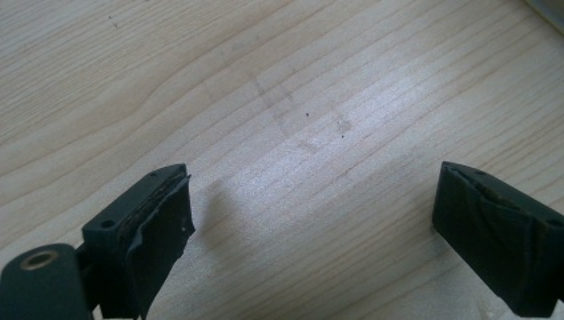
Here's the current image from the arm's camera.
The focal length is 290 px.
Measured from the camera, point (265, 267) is 0.105 m away.
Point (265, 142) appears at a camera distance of 0.115 m.
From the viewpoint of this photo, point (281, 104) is 0.118 m away.
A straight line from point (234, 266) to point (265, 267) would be 0.011 m long.
